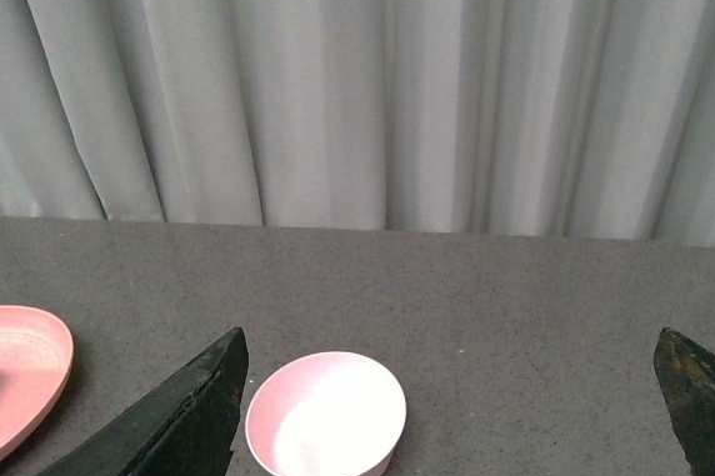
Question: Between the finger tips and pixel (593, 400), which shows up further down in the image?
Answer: pixel (593, 400)

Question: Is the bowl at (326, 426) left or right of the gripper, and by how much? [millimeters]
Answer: left: 71

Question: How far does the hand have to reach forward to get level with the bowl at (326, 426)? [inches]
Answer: 8.0

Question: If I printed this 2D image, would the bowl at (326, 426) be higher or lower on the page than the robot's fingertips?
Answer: lower

